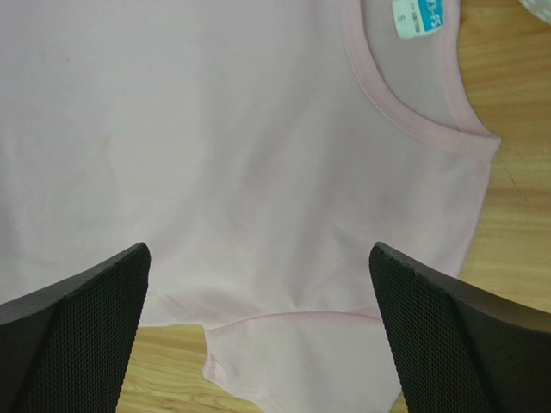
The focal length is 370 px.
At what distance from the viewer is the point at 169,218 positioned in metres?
0.319

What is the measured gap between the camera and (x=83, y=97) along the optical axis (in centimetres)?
32.8

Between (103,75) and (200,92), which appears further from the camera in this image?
(103,75)

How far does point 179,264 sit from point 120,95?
15.6 cm

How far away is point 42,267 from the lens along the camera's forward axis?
14.57 inches

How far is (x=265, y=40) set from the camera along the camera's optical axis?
0.898ft

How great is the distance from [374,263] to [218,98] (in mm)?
198

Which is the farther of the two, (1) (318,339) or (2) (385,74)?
(1) (318,339)

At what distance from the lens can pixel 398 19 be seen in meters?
0.247

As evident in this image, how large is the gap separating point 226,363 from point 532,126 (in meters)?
0.289

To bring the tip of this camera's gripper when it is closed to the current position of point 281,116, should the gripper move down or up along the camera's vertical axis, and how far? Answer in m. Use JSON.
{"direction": "up", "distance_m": 0.084}

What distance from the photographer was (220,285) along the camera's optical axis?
0.312 metres

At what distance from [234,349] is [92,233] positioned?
6.75 inches

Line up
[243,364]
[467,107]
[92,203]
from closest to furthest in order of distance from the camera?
[467,107] → [243,364] → [92,203]

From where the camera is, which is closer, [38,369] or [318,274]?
[38,369]

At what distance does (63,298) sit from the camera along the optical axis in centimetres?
8.8

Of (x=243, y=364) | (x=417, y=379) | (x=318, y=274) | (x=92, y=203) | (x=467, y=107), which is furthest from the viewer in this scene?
(x=92, y=203)

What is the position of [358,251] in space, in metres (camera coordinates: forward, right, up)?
(0.275, 0.061, -0.033)

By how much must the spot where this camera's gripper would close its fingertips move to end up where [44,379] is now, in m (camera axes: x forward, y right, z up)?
(-0.072, -0.044, -0.020)

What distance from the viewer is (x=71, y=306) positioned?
8.8 cm

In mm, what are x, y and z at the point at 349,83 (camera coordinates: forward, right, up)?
(261, 52, 87)

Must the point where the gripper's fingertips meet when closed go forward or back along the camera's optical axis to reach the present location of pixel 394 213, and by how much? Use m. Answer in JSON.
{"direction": "forward", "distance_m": 0.115}

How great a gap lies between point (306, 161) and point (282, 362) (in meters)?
0.166

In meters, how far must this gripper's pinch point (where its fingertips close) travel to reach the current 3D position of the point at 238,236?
0.154

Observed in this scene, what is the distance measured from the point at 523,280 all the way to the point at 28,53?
0.450 m

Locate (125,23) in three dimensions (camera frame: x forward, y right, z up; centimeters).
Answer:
(30.5, -12.7, 15.4)

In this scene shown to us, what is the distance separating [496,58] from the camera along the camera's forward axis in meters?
0.234
